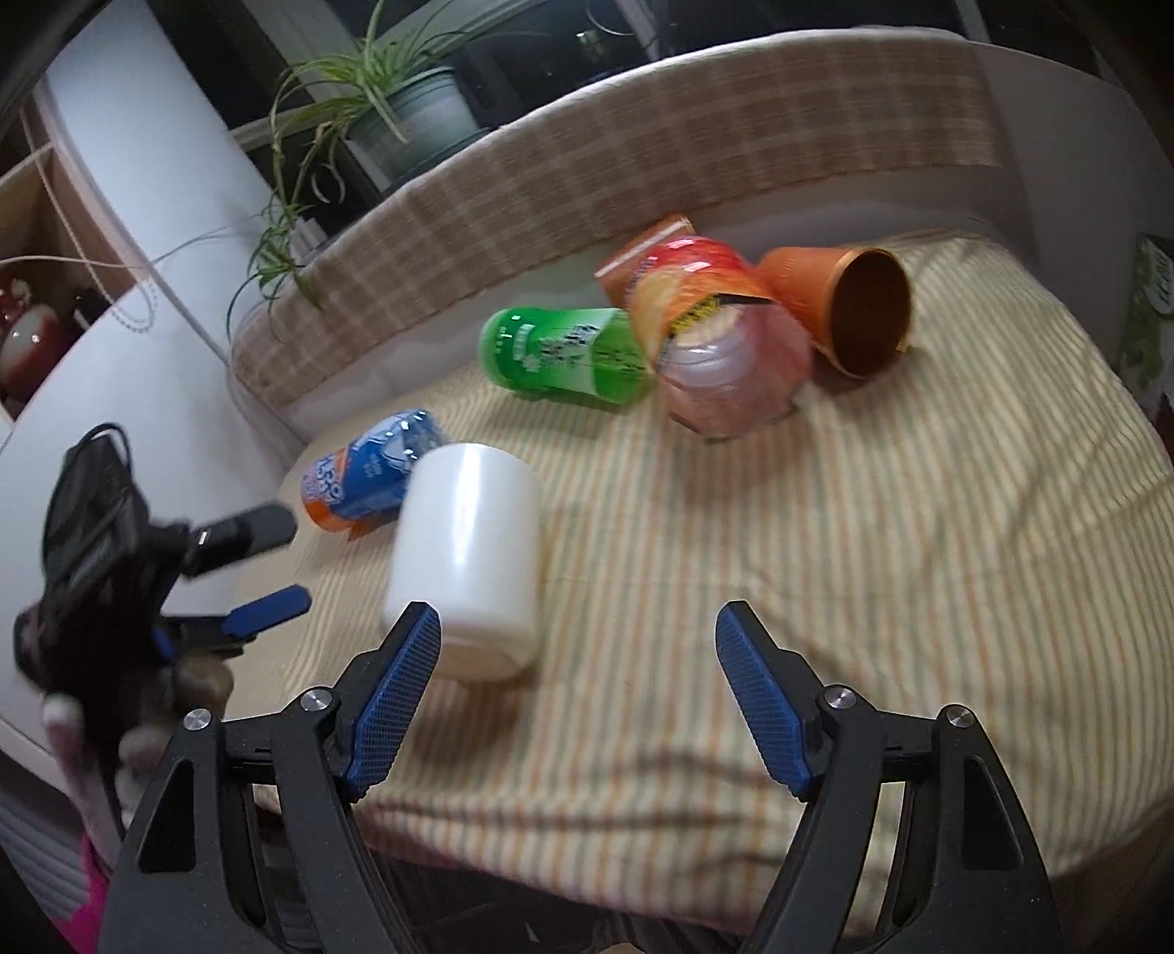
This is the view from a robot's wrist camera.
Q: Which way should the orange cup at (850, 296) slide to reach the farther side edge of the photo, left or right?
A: left
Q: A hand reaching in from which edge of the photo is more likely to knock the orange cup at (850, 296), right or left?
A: right
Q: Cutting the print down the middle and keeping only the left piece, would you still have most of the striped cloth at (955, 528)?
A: no
